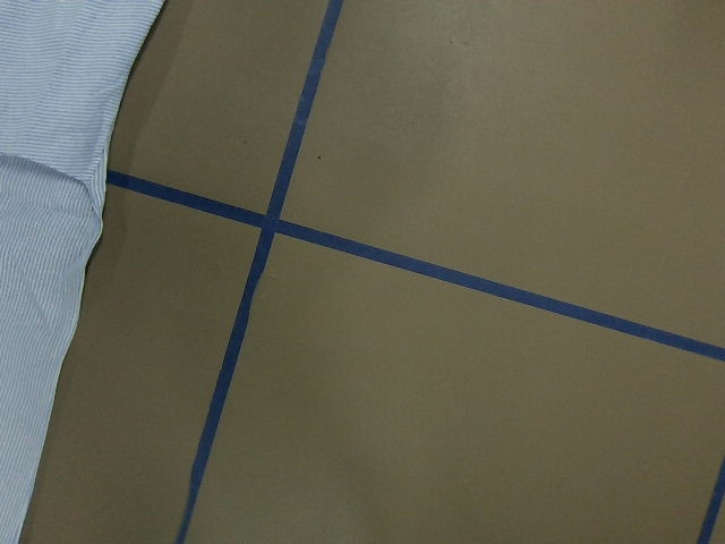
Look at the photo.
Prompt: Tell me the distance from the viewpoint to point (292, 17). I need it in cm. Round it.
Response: 38

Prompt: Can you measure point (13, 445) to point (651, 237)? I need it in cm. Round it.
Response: 50

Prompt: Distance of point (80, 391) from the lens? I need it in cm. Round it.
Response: 38

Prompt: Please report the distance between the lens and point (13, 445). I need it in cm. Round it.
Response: 38

